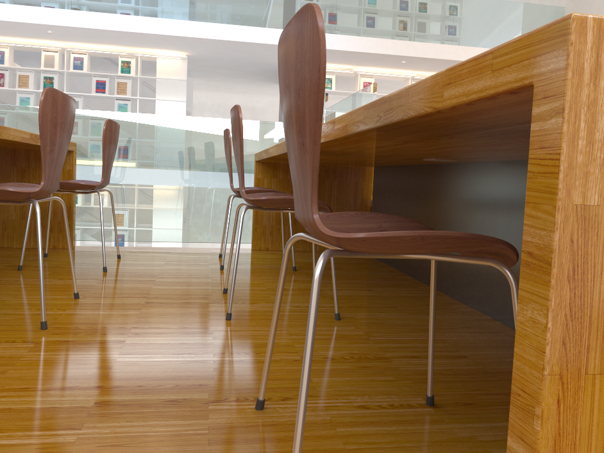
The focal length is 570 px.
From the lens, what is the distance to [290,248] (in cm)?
106

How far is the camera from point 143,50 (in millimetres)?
8910

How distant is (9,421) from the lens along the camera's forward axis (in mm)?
1040

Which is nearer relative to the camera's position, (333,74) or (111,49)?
(111,49)

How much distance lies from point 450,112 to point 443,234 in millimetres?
159

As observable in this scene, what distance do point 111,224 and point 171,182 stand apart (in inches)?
17.1

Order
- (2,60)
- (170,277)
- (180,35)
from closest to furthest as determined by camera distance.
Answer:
(170,277), (180,35), (2,60)

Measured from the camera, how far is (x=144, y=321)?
1.77m

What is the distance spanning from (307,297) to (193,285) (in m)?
0.49

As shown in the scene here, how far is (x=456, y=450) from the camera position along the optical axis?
1.00 metres

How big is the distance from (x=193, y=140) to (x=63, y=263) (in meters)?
1.13

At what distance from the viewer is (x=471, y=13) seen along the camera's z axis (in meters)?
8.57

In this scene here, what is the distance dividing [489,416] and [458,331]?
672 mm

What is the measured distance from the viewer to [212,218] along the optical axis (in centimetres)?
356

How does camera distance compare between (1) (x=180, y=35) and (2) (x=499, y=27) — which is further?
(2) (x=499, y=27)

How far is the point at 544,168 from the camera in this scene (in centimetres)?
48

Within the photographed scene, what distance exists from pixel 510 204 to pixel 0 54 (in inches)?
348

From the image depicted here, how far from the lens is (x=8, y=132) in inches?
84.5

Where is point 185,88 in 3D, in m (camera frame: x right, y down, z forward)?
(-1.85, -2.19, 9.06)

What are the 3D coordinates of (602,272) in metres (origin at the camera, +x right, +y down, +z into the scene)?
(0.25, 0.04, 0.47)

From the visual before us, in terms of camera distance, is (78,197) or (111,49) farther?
(111,49)

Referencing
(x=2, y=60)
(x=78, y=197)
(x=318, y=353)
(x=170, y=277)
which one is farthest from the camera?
(x=2, y=60)

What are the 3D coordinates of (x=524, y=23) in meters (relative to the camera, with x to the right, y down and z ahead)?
(3.43, -3.14, 8.72)
